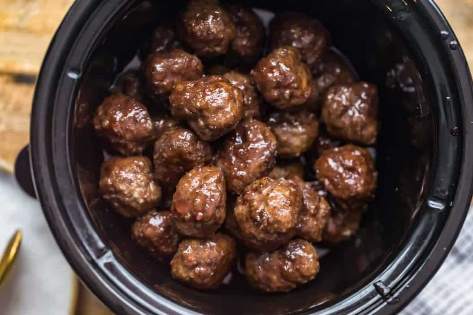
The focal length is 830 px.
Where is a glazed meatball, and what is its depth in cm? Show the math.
Location: (247, 155)
Opposite edges: (228, 189), (263, 123)
Apparent span = √((263 − 228)² + (189 − 123)²) = 75 px
Actual span ≈ 3.4 cm
Distance from the camera = focal length × actual span ÷ apparent span = 830 × 3.4 ÷ 75 = 37.6 cm
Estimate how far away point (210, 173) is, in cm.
36.1
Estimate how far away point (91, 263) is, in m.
0.351
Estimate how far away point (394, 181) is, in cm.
40.0
